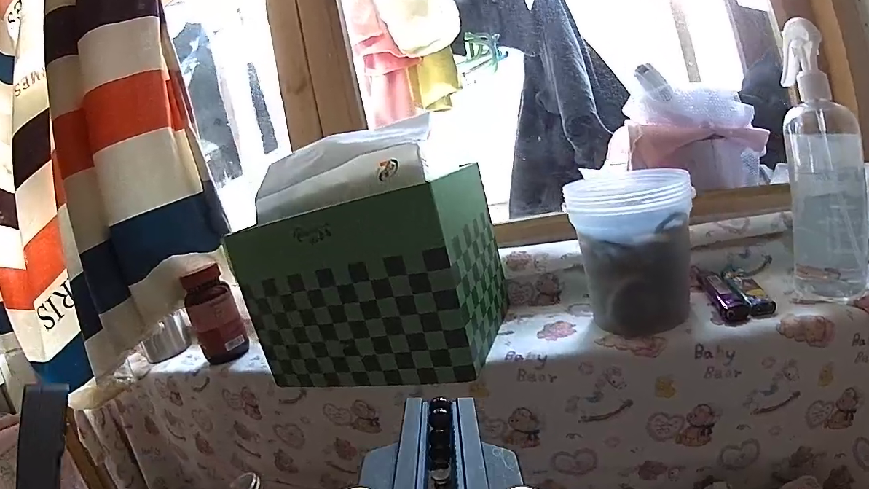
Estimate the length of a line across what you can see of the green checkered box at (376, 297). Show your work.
Actual size ≈ 13.0 cm
Opposite edges: (349, 201), (401, 384)
Apparent size = √((401 - 349)² + (384 - 201)²) = 190 px
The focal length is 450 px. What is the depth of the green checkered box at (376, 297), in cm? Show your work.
Depth = focal length · actual size / apparent size = 450 · 13.0 / 190 = 30.8 cm
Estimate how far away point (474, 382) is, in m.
0.318
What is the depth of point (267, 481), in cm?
45.0
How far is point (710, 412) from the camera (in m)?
0.270
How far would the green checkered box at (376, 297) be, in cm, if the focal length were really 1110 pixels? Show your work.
Depth = focal length · actual size / apparent size = 1110 · 13.0 / 190 = 75.9 cm
